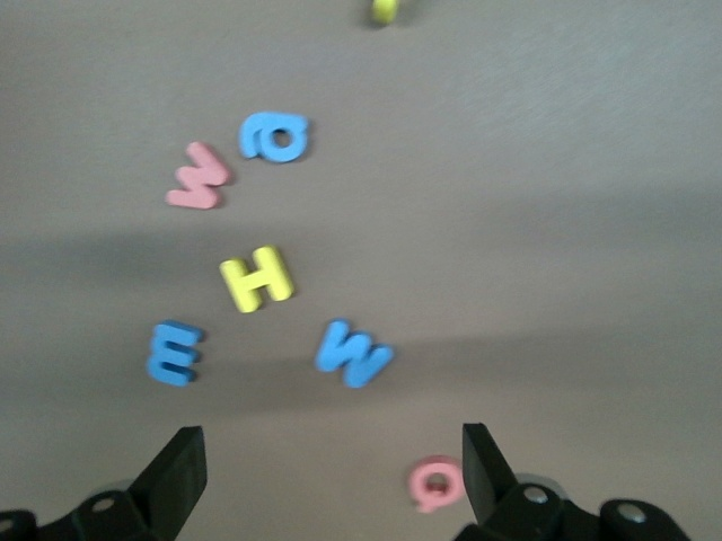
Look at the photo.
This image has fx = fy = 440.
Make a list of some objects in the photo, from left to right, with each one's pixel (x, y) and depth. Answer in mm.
- yellow plastic piece: [271, 274], 239 mm
- blue letter W: [363, 360], 250 mm
- pink letter Q: [429, 497], 271 mm

